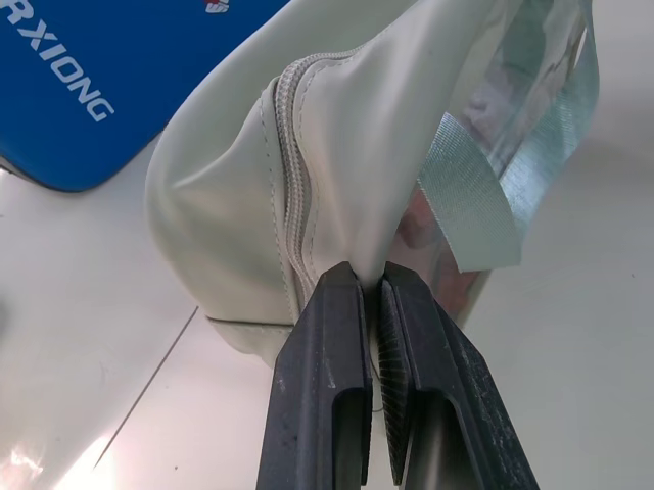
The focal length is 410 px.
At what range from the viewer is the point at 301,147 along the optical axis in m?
0.098

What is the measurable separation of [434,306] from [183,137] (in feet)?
0.267

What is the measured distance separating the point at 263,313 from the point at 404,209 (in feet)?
0.229

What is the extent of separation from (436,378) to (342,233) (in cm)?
4.1

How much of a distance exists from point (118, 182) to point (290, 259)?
11.30 inches

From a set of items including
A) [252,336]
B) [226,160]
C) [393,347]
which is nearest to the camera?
[393,347]

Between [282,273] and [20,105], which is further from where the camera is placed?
[20,105]

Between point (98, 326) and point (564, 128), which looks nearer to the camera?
point (564, 128)

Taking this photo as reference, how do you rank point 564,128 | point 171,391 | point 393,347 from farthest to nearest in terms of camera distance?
point 171,391 > point 564,128 > point 393,347

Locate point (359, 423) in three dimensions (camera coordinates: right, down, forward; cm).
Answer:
(0.5, 2.7, 6.2)

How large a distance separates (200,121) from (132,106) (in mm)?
264

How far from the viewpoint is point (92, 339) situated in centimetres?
26.0

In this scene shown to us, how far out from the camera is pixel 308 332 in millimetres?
69

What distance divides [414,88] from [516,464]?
0.234ft

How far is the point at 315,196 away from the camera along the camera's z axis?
0.100 m

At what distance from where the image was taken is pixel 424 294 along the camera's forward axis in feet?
0.257

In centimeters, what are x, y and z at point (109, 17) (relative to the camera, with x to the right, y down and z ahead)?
(-15.8, -16.7, 29.0)

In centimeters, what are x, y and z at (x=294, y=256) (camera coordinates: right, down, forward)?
(-0.9, 0.3, 11.3)

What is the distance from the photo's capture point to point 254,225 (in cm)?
11.3

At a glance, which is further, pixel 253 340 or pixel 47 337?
pixel 47 337

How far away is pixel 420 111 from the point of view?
8.5cm

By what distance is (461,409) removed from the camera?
58 millimetres

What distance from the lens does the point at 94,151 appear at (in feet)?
1.051
